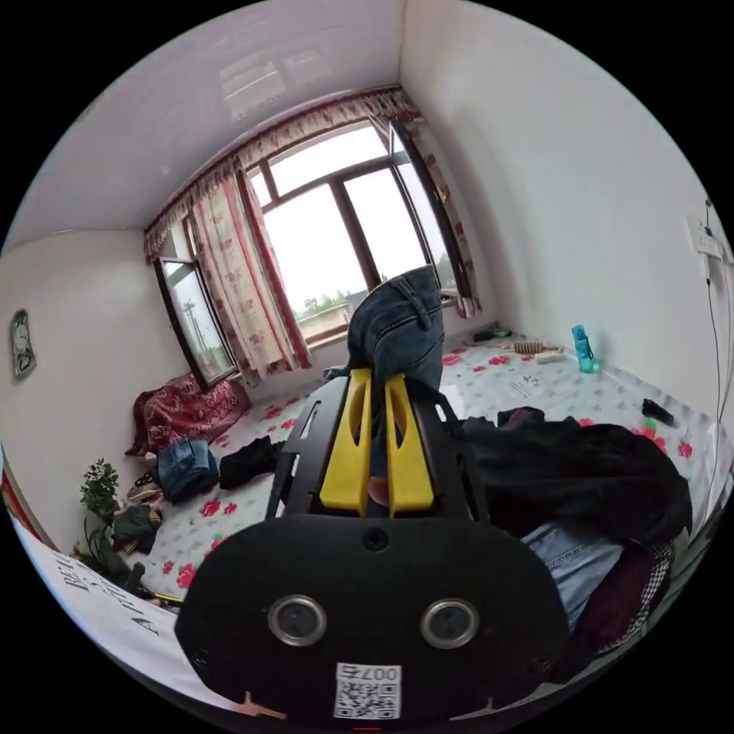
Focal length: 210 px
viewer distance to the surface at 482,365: 1192 mm
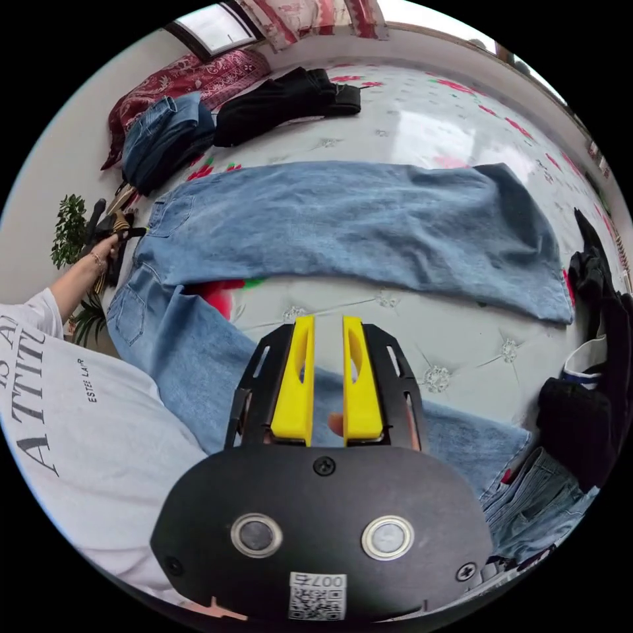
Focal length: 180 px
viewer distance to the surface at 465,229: 177 mm
